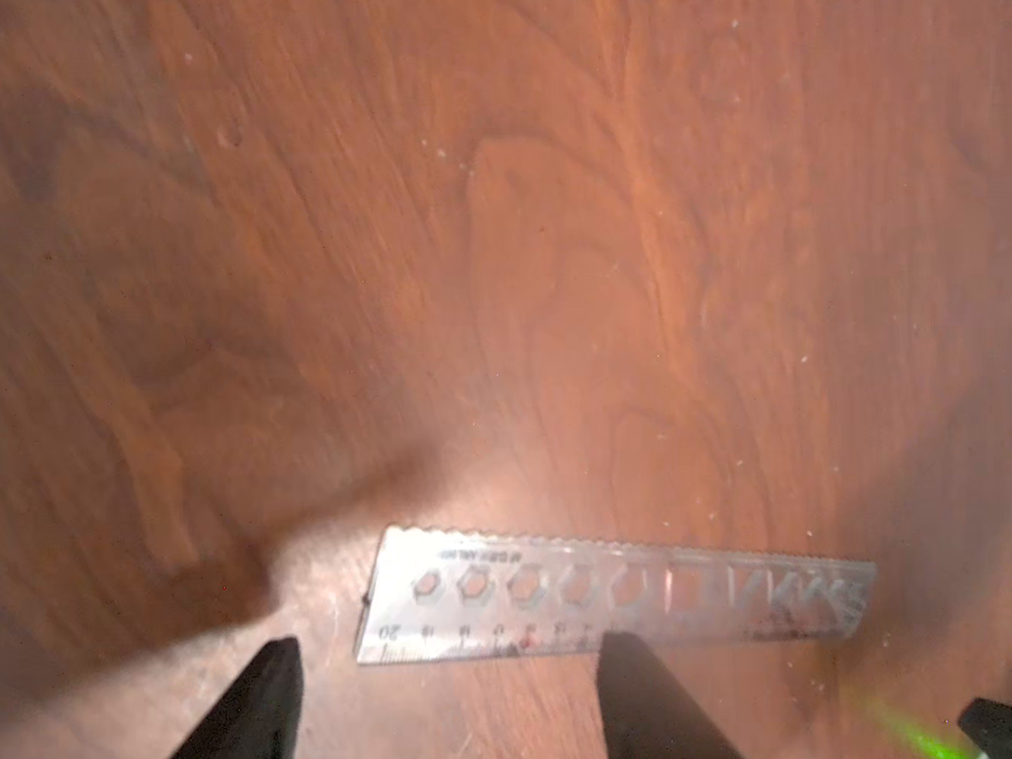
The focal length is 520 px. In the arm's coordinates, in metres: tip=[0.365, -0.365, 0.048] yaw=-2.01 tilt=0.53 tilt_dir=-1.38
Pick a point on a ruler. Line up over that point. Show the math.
Ruler: pixel (607, 598)
Going straight down, the gripper lands at: (405, 573)
Error right in the image ≈ 0.061 m
Error up in the image ≈ -0.023 m
Image right, in the arm's axes = (cos(yaw), sin(yaw)) = (cos(-2.01), sin(-2.01)) = (-0.425, -0.905)
Image up, in the arm's axes = (-sin(yaw), cos(yaw)) = (0.905, -0.425)
Move = error right × image right + error up × image up = 0.061 × (-0.425, -0.905) + (-0.023) × (0.905, -0.425) = (-0.047, -0.045) m
Goal = tip + move = (0.365, -0.365) + (-0.047, -0.045) = (0.318, -0.410) m
Length of the move = √((-0.047)² + (-0.045)²) = 0.065 m
Lined up before the move (within 0.02 m)? 0.065 ≥ 0.02, so no
